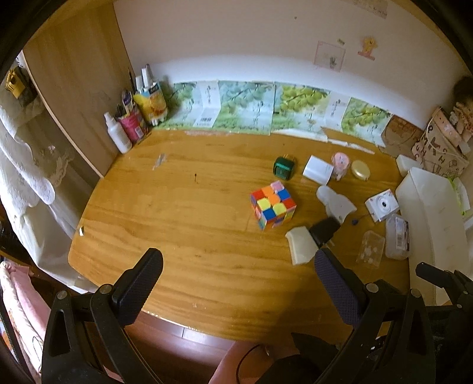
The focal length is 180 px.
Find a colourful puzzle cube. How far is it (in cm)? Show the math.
Pixel: (273, 204)
Edge pixels: (264, 187), (281, 223)
Apparent size = √((281 − 264)² + (223 − 187)²) = 40 px
True size ≈ 6.6 cm
Distance = focal length × true size / apparent size = 180 × 6.6 / 40 = 29.7 cm
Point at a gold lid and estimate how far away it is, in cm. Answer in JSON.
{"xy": [360, 169], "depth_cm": 34.8}
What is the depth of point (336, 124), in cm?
44.6
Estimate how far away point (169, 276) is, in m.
0.275
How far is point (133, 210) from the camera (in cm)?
34.3
